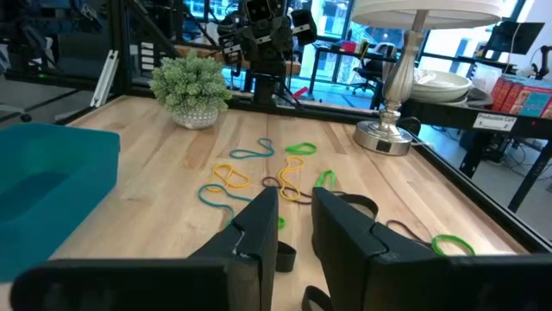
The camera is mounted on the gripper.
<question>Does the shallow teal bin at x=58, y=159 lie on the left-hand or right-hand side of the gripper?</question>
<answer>Left</answer>
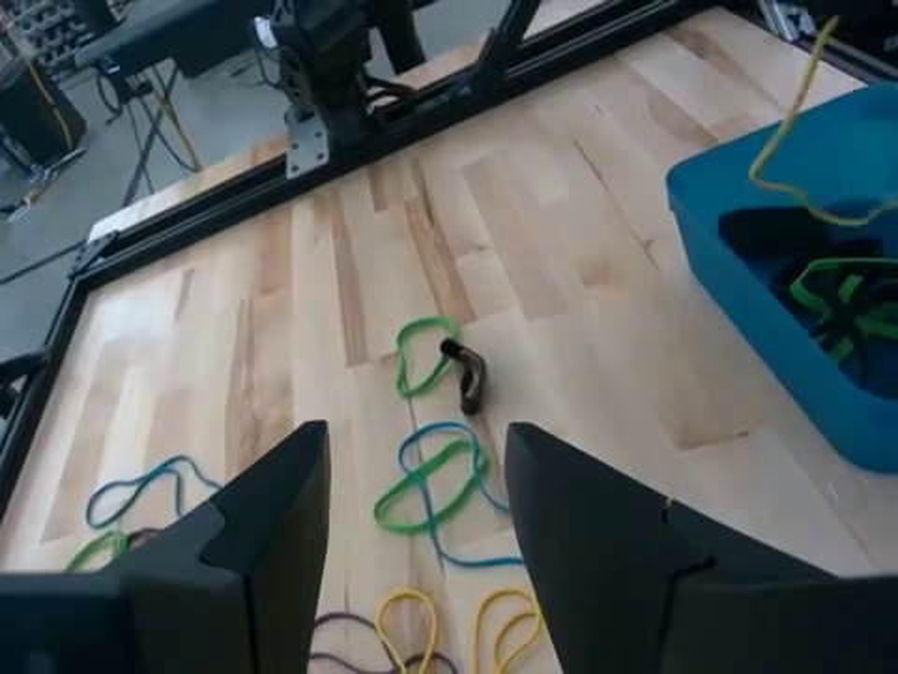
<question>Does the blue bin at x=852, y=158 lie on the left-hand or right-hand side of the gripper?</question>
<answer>Right</answer>
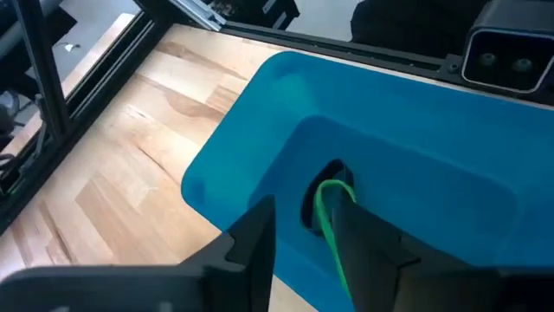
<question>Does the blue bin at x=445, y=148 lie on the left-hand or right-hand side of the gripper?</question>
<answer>Right</answer>
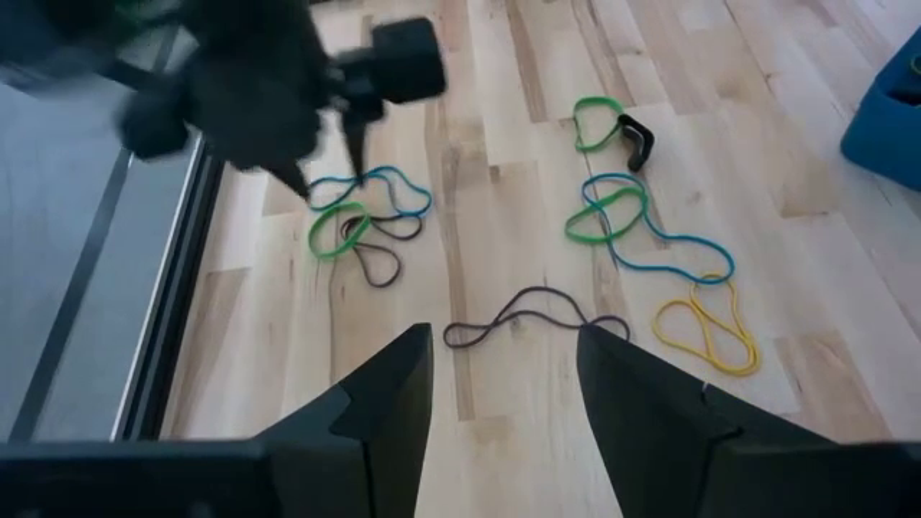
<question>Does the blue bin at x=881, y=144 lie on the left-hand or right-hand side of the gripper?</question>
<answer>Right</answer>
